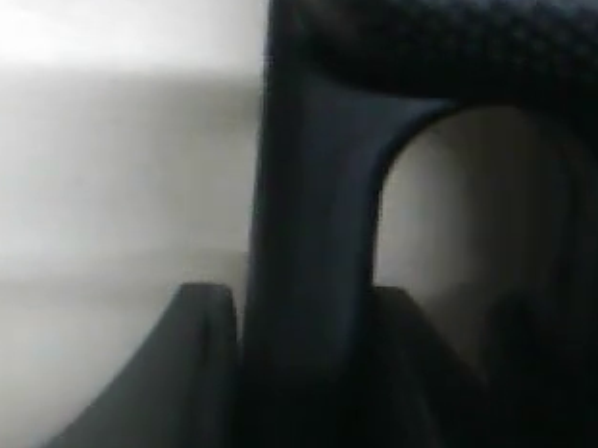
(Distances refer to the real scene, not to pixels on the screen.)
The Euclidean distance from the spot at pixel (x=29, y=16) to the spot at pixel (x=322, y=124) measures 2.5 inches.
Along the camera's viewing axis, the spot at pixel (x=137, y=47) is 5.8 inches out.
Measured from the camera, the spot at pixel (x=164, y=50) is 5.8 inches away.
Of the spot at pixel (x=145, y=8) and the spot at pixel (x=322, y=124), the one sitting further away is the spot at pixel (x=145, y=8).
